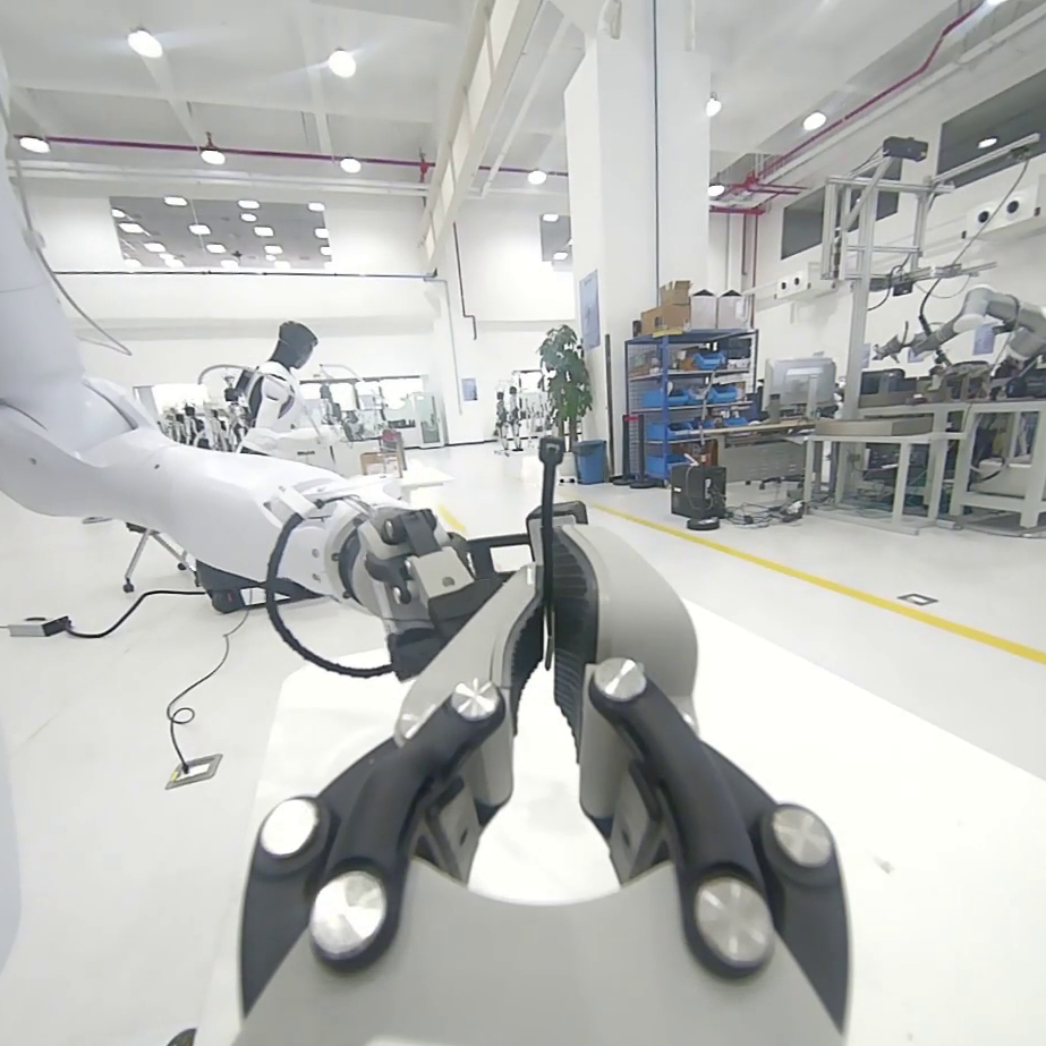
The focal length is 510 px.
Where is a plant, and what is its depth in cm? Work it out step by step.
Pixel: (564, 372)
Edges: (558, 327), (575, 442)
Apparent size = √((575 − 558)² + (442 − 327)²) = 116 px
Actual size ≈ 127.3 cm
Distance from the camera = focal length × actual size / apparent size = 510 × 127.3 / 116 = 559.7 cm
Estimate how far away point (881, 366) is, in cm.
396.7
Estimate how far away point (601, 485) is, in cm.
544.0
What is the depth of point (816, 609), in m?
2.299
